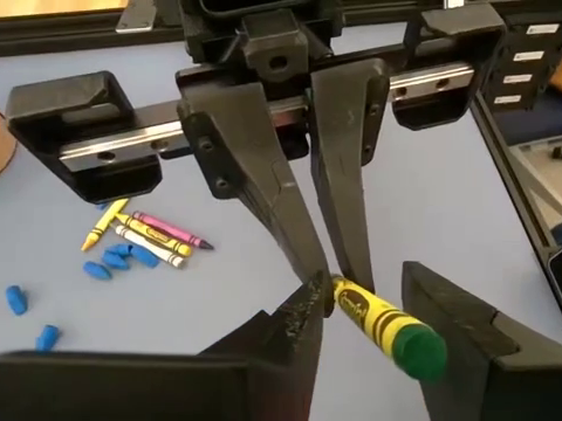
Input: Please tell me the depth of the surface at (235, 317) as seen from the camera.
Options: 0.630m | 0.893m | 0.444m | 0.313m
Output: 0.313m
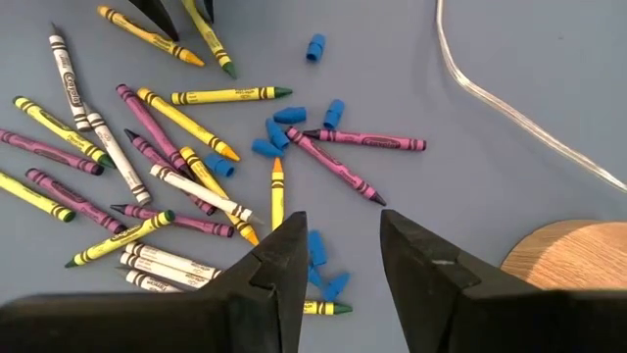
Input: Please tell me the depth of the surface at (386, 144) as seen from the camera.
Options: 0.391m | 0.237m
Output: 0.237m
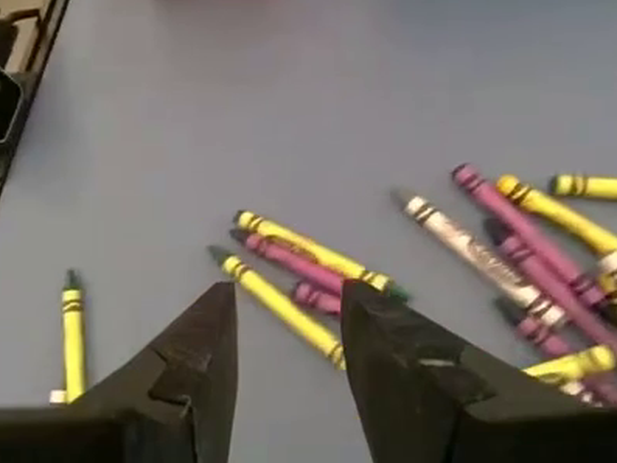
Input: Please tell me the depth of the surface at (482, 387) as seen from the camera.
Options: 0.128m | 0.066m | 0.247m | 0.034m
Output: 0.066m
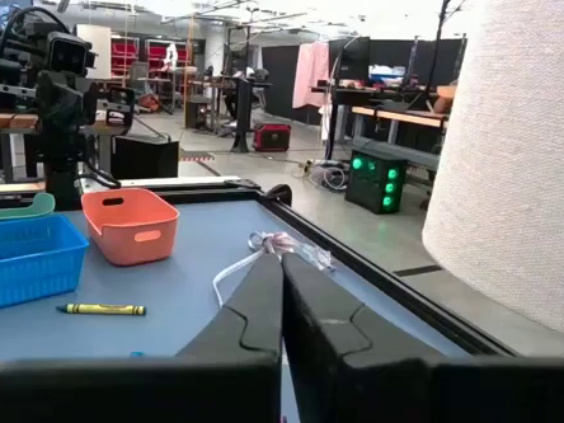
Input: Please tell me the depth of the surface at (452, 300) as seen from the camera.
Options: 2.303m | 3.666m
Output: 2.303m
